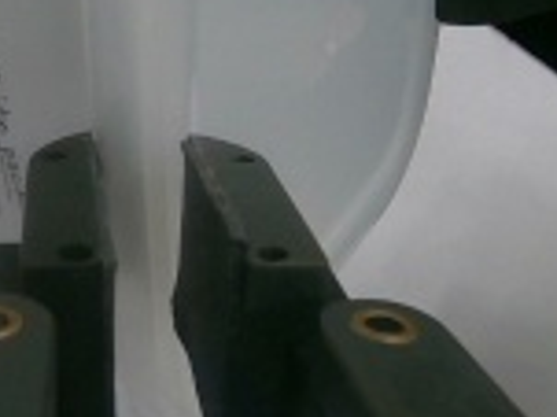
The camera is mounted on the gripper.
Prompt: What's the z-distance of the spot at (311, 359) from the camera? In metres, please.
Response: About 0.08 m.

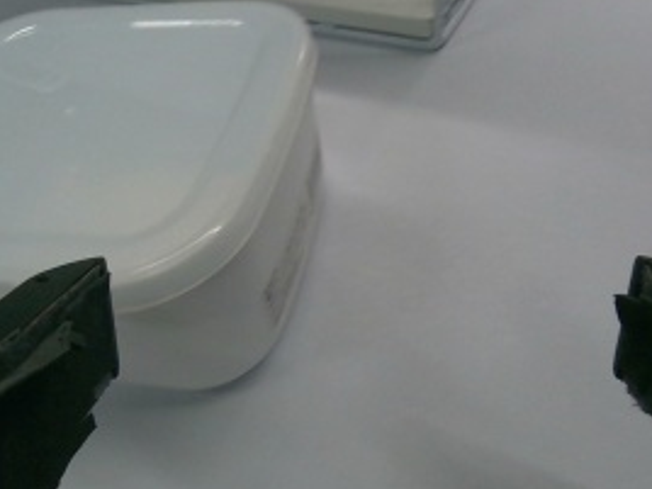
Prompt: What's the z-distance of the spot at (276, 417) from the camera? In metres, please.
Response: About 0.15 m.

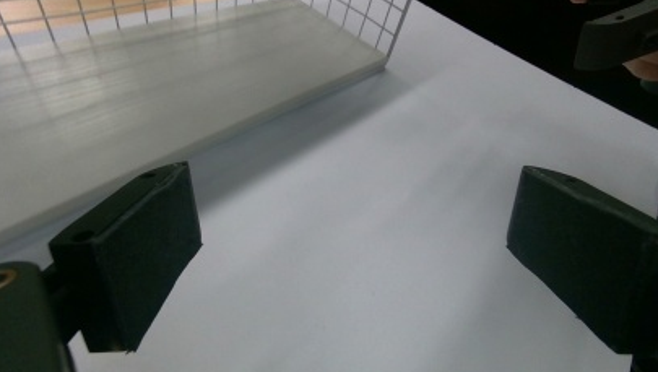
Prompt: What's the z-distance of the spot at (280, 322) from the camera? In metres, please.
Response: About 0.19 m.

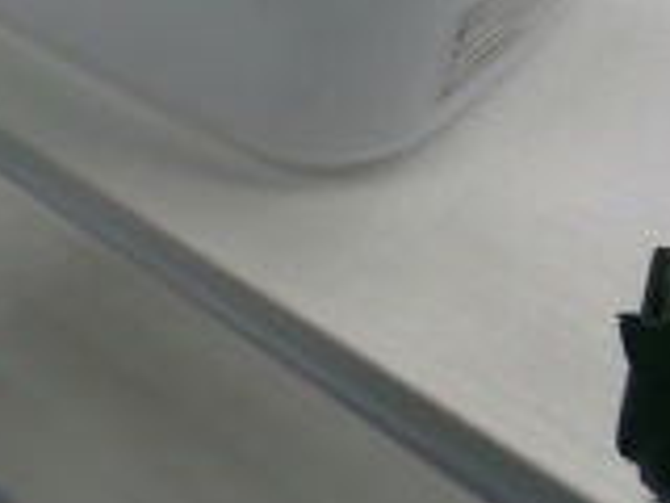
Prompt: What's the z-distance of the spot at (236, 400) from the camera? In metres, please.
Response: About 0.35 m.

